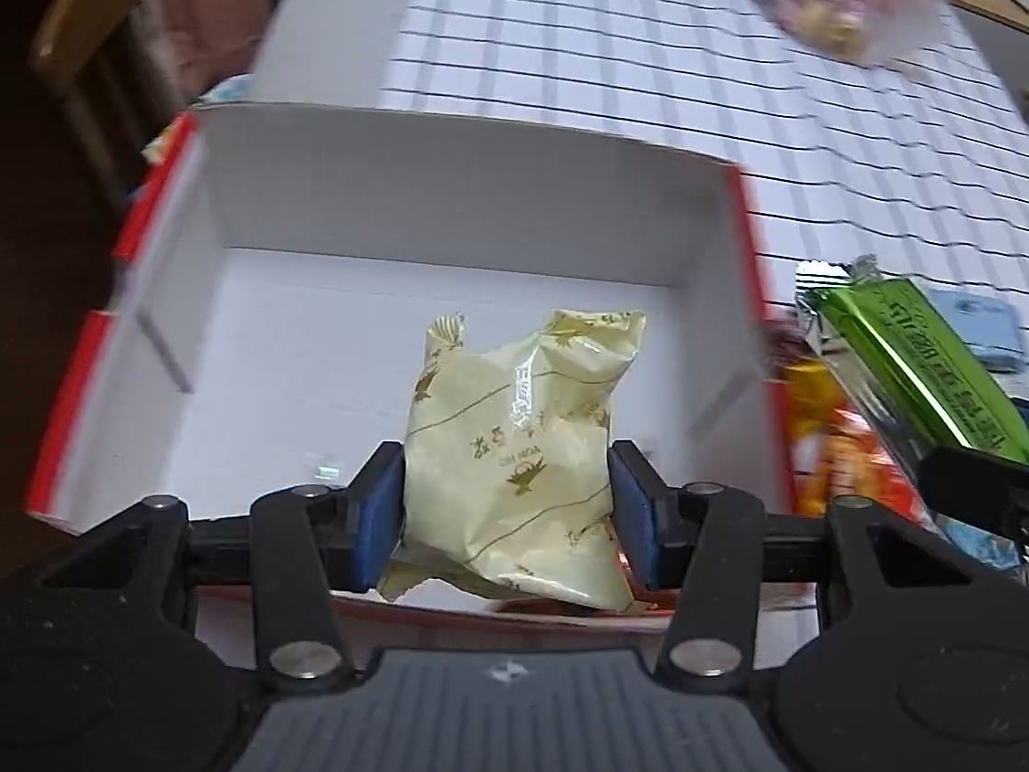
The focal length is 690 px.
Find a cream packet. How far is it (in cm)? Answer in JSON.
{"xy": [506, 495], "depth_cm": 12.7}
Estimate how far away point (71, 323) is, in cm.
112.5
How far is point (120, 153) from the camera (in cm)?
68.6
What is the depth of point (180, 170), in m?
0.30
